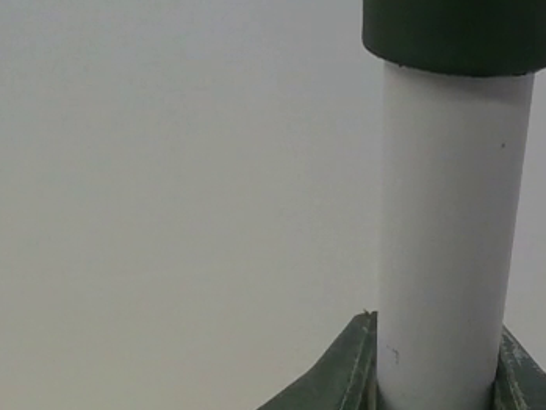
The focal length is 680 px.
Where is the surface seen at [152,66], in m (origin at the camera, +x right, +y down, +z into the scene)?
(-0.054, -0.065, 0.345)

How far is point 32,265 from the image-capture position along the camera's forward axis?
1.281 feet

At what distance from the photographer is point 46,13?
338 mm

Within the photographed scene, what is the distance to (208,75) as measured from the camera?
347 millimetres

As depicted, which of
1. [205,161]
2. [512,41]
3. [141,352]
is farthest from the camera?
[141,352]

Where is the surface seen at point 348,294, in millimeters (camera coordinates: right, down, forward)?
(44, 53, 399)

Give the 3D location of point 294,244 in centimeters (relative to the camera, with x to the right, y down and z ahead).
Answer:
(1.3, 2.2, 38.5)

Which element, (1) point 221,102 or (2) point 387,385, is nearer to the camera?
(2) point 387,385

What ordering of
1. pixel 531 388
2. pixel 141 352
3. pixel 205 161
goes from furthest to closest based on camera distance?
pixel 141 352 → pixel 205 161 → pixel 531 388

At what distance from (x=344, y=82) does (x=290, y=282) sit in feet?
0.392

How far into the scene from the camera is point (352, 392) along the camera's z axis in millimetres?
96

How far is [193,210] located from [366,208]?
3.61 inches

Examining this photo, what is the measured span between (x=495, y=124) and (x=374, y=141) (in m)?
0.291

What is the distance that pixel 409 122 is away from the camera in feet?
0.243

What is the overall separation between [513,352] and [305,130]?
0.260m

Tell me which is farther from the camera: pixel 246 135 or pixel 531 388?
pixel 246 135

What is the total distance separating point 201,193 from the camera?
1.224 feet

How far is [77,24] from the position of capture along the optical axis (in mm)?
339

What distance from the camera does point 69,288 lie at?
0.397 metres

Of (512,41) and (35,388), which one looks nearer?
(512,41)

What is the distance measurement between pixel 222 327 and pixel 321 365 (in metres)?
0.304

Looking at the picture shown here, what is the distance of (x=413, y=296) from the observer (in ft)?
0.279

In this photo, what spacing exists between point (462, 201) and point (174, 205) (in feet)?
1.013
